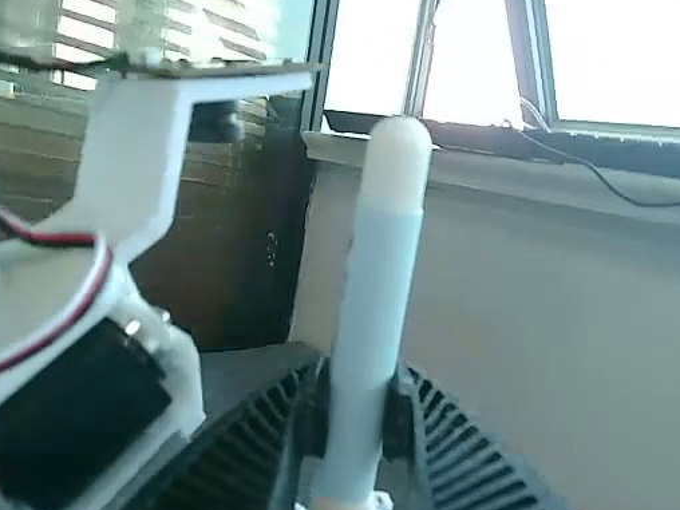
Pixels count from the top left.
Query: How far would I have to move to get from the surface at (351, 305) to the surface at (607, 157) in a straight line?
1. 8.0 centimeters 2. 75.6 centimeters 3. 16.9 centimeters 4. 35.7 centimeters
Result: 4.
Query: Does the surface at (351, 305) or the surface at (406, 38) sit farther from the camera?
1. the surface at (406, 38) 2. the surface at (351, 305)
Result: 1.
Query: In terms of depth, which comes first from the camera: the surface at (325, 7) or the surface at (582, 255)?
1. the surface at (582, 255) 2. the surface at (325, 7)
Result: 1.
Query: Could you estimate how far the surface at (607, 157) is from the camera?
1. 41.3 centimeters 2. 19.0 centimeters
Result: 1.
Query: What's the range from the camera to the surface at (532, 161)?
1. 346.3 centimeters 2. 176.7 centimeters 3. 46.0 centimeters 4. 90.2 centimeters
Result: 3.
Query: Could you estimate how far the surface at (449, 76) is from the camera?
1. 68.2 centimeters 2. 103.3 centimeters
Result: 1.
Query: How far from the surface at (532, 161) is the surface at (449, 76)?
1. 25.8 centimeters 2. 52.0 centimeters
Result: 1.
